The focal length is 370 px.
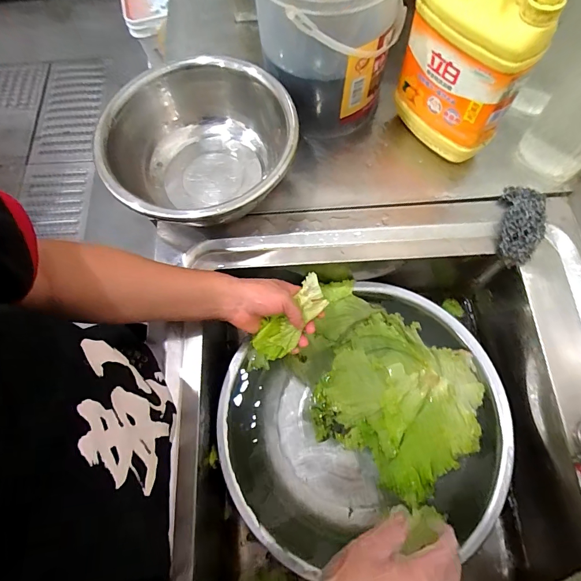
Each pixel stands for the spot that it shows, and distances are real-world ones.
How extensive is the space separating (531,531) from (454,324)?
29.6 cm

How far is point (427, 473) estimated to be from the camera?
476mm

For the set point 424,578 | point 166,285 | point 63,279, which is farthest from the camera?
point 166,285

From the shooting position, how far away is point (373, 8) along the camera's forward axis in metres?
0.366

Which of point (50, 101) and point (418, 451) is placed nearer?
point (418, 451)

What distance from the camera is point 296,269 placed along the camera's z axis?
49.0 centimetres

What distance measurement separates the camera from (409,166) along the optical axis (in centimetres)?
50.9

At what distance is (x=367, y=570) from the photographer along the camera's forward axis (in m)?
0.299

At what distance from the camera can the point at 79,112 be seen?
134.8 centimetres

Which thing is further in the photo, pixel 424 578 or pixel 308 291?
pixel 308 291

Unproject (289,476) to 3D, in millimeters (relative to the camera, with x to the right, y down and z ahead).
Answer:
(-2, 264, 531)

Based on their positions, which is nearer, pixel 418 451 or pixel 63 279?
pixel 63 279

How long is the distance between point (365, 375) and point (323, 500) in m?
0.183

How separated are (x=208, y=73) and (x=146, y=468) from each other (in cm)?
45.1

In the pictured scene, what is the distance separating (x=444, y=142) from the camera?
48.2cm

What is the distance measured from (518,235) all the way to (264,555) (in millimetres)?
544

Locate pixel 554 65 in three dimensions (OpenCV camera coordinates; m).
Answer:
(0.330, -0.281, 0.468)

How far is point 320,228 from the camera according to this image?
493 mm

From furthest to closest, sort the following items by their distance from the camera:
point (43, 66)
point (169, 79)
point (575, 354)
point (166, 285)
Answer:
point (43, 66)
point (169, 79)
point (575, 354)
point (166, 285)

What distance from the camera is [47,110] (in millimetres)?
1318

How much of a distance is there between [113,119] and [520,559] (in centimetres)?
77.0

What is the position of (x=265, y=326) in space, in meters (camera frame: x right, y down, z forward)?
(-0.030, 0.043, 0.456)

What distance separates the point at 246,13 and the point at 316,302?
0.457 meters
